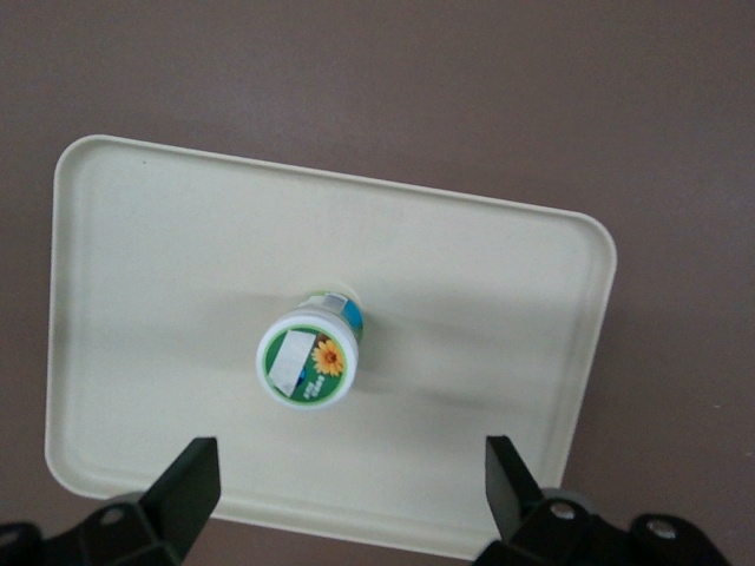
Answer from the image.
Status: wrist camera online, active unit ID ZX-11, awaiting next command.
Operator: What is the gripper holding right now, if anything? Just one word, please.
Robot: Nothing
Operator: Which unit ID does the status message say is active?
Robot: ZX-11
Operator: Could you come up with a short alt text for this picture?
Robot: Small white-lidded container on a cream tray
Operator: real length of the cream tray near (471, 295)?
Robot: 38.7 cm
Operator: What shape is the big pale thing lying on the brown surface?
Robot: Rectangle with rounded corners
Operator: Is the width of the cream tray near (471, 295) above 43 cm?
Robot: nope
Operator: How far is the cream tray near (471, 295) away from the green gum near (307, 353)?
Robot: 13.0 cm
